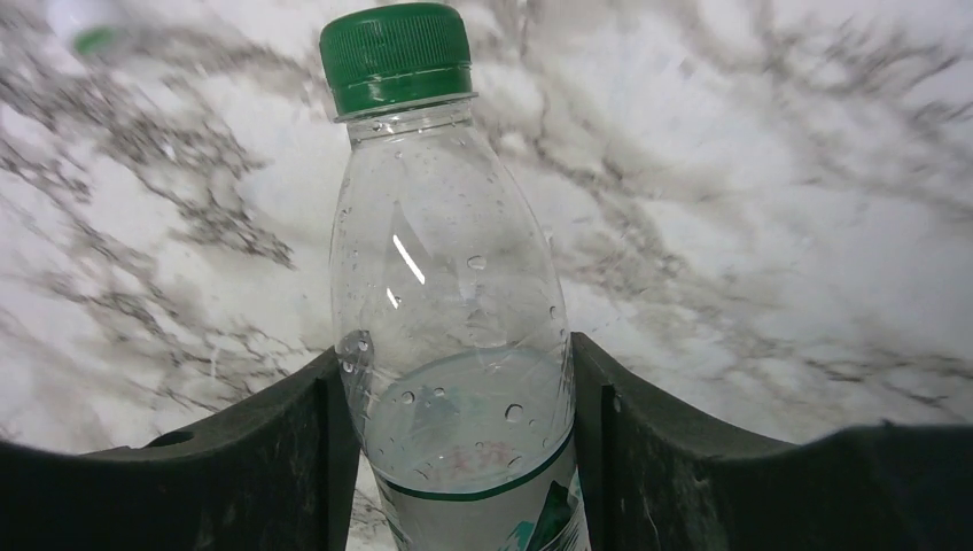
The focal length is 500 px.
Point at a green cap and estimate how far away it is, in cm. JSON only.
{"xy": [396, 52], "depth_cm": 10.4}
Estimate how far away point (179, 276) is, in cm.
27.9
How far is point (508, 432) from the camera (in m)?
0.118
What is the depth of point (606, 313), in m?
0.265
